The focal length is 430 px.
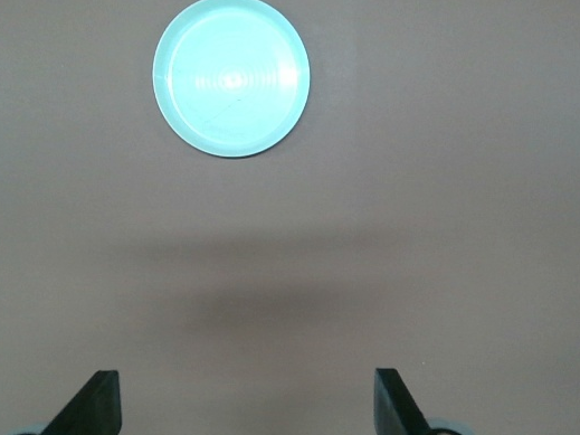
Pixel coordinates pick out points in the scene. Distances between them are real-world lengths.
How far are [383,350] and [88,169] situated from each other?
0.446m

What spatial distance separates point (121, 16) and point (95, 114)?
0.388 ft

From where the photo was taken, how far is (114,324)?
0.560 metres

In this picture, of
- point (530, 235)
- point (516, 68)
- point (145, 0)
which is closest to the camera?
point (145, 0)

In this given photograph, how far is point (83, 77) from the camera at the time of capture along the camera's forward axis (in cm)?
50.5

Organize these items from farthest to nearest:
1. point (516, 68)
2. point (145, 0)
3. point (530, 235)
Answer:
1. point (530, 235)
2. point (516, 68)
3. point (145, 0)

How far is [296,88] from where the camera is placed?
1.697 feet

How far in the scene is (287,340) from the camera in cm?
57.4

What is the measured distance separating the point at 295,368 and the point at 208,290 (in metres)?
0.158

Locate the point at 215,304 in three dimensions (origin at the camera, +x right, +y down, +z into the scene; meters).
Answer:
(-0.098, 0.113, 0.562)

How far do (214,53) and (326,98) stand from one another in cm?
14.5

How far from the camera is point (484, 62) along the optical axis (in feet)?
1.710

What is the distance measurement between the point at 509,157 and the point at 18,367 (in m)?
0.695

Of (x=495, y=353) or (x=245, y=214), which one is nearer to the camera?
(x=245, y=214)

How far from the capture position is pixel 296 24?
0.503 meters

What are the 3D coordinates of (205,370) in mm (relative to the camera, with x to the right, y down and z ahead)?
(-114, 205, 577)

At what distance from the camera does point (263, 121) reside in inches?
20.70

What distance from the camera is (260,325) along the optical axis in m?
0.569

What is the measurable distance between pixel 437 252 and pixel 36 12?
56.6 centimetres

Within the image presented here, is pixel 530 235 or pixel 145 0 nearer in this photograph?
pixel 145 0

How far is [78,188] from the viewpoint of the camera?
52.7 centimetres

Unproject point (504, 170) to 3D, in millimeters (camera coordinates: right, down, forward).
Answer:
(268, -59, 548)
